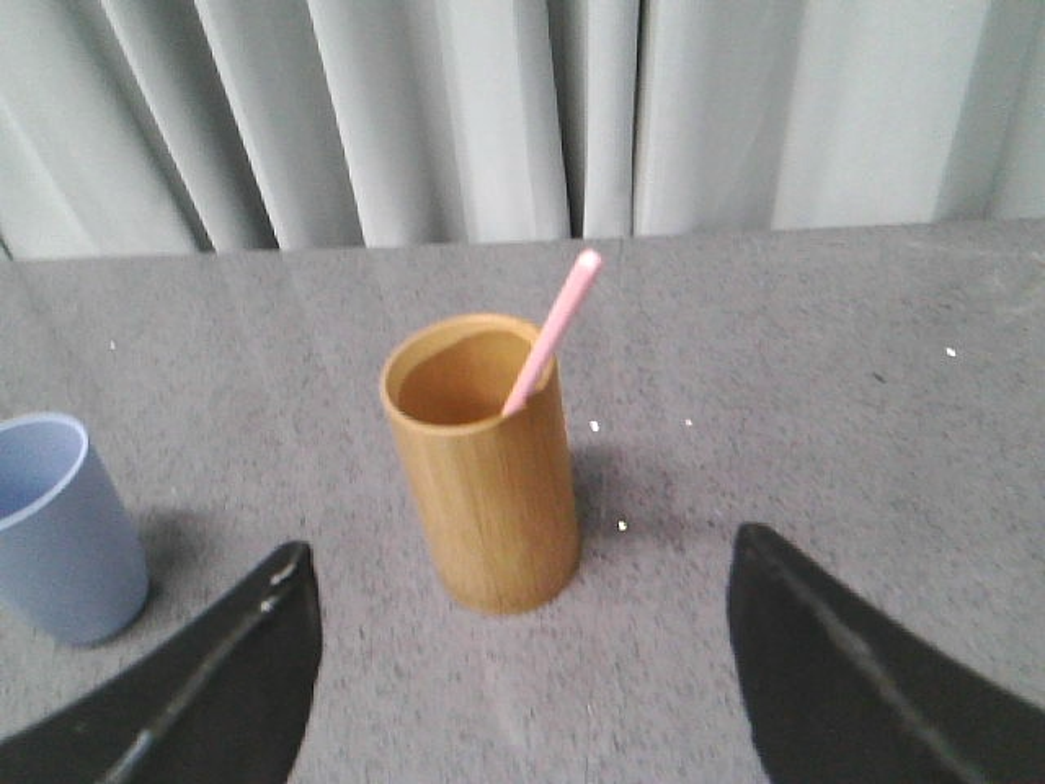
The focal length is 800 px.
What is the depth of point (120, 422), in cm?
57.2
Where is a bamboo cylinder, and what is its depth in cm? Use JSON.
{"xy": [492, 481], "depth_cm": 34.1}
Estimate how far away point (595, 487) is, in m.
0.466
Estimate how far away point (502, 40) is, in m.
0.593
